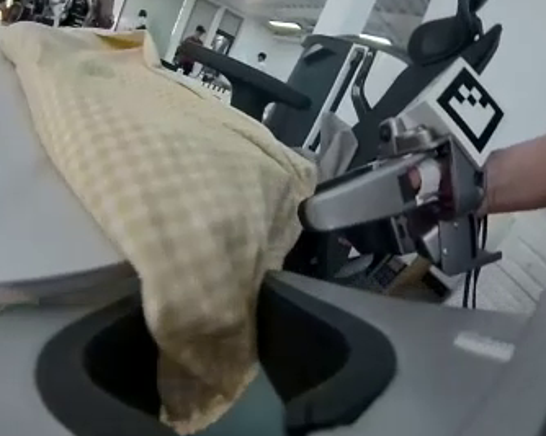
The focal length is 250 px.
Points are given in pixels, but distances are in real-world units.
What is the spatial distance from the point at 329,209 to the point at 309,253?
38.2 centimetres

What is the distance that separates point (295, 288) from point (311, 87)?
3.512 ft

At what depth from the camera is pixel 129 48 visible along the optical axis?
31.2 cm

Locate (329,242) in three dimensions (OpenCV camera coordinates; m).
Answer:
(0.110, 0.049, 0.509)

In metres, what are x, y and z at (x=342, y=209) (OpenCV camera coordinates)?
(0.047, -0.005, 0.175)

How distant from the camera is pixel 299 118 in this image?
37.13 inches

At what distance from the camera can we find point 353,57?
2.813ft

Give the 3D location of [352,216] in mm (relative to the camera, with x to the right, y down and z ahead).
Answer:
(54, 0, 174)

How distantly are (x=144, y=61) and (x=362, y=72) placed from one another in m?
0.833

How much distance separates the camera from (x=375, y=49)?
0.805 m

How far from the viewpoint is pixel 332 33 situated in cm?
137.9

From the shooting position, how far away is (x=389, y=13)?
2.843m

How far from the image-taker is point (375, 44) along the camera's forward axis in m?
0.802

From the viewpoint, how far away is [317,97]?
972 mm

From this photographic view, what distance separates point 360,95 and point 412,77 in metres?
0.223

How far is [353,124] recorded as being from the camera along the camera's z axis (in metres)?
0.887
